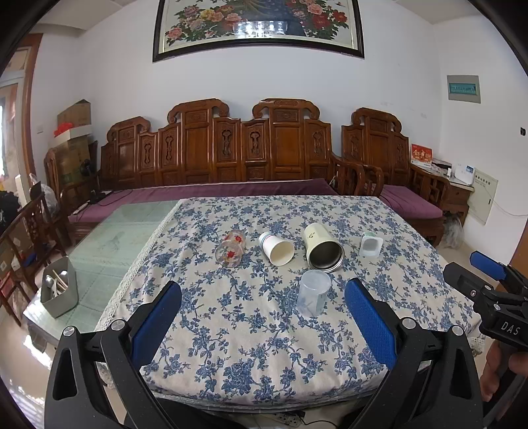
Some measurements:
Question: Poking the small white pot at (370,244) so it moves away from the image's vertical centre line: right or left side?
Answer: left

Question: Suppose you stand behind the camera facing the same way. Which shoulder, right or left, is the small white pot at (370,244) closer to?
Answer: right

